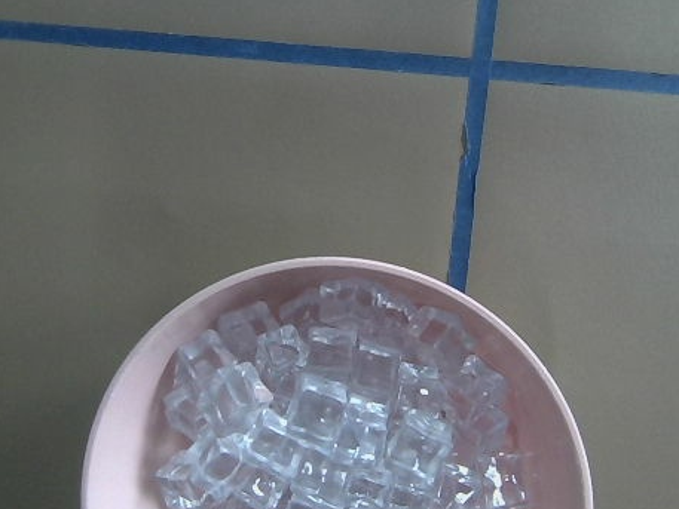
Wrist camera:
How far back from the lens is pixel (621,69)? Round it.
Approximately 0.34 meters.

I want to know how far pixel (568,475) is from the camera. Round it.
Approximately 0.28 meters.

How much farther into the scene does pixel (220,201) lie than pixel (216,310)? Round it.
Approximately 0.06 meters.

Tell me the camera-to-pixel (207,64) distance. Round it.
Approximately 0.36 meters.

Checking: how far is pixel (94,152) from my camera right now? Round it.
Approximately 0.37 meters.

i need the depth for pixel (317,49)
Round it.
Approximately 0.36 meters.

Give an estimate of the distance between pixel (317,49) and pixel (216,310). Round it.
Approximately 0.15 meters.

